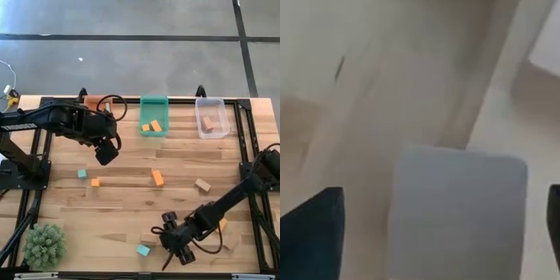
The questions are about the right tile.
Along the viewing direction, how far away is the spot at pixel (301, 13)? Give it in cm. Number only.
13.9
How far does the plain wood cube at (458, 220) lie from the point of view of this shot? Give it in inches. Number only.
3.8
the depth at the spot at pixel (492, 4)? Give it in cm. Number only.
13.4
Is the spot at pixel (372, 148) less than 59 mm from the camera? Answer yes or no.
no
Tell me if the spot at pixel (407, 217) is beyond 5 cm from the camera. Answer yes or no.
yes
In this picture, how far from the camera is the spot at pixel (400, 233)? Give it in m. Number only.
0.098
